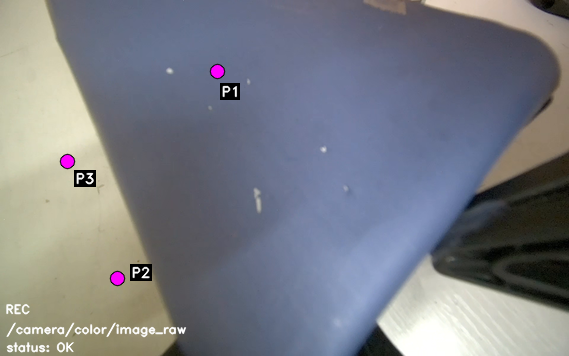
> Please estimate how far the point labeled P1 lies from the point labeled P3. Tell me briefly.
Close to 148 millimetres.
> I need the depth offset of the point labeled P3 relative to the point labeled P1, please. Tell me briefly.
Approximately 76 millimetres.
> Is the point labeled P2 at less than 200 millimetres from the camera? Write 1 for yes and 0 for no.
1
